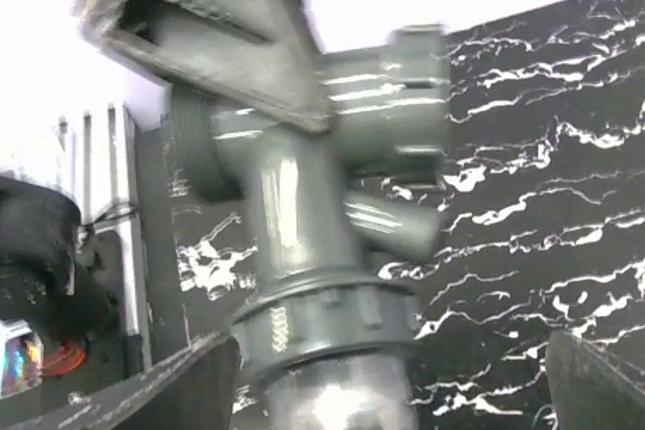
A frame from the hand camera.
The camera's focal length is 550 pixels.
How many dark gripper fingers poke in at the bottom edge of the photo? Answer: two
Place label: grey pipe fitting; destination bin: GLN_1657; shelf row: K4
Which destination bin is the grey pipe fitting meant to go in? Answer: GLN_1657
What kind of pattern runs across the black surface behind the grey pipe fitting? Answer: white marble-like veins
If I wanted my jaws lined up with the grey collar at pixel <325, 326>, how far would I slide sideways? Report lengths in cm. Tell me briefly. Answer: Roughly 1.9 centimeters left for the grey collar at pixel <325, 326>.
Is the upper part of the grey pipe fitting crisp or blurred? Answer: blurred
please estimate depth for the grey collar at pixel <325, 326>
Report lengths in cm. Answer in a sentence. Answer: It's about 17.2 centimeters away.
